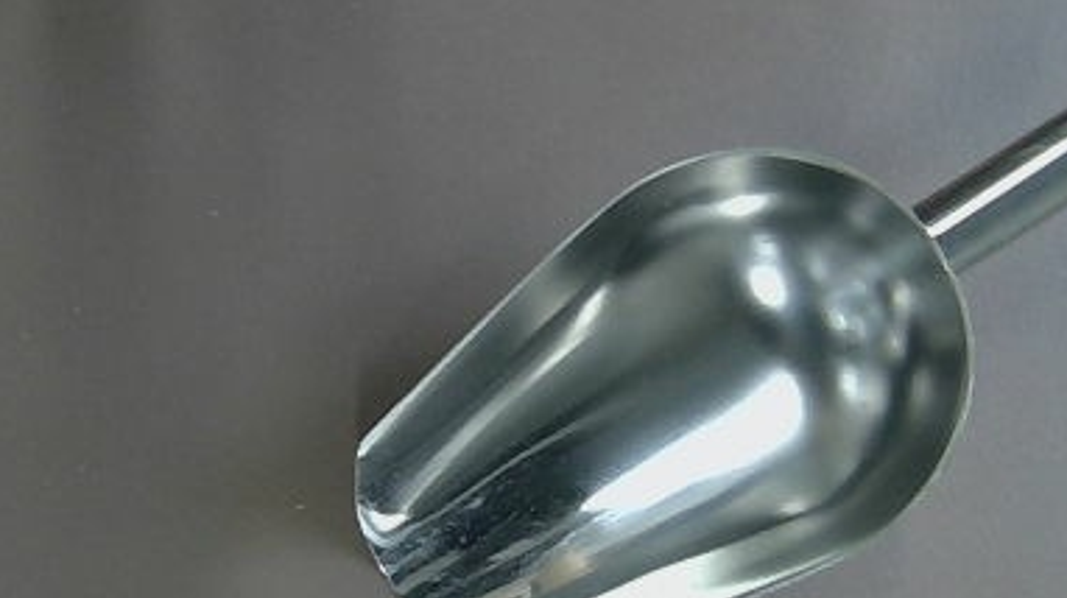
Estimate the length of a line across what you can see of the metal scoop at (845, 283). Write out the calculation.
Real size ≈ 8.0 cm
Edge pixels: (735, 151), (960, 421)
Size in pixels = √((960 − 735)² + (421 − 151)²) = 351 px
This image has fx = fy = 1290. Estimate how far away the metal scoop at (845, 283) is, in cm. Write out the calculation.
Depth = focal length × real size ÷ size in pixels = 1290 × 8.0 ÷ 351 = 29.4 cm
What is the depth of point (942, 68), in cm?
33.0
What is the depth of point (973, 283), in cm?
33.1
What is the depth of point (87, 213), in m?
0.327
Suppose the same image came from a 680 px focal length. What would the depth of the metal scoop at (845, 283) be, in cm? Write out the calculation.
Depth = focal length × real size ÷ size in pixels = 680 × 8.0 ÷ 351 = 15.5 cm
